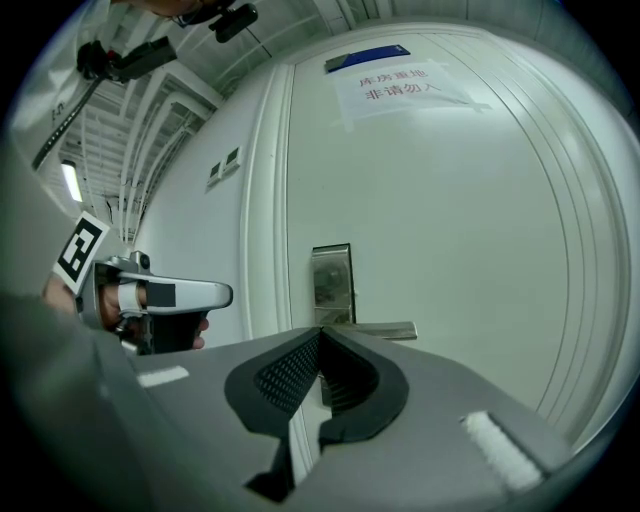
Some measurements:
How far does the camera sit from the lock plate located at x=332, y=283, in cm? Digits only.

24.1

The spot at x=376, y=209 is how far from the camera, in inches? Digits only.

9.0

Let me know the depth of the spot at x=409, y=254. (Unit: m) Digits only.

0.203

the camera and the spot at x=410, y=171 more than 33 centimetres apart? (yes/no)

No

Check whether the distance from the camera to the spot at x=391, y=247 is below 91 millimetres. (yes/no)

No

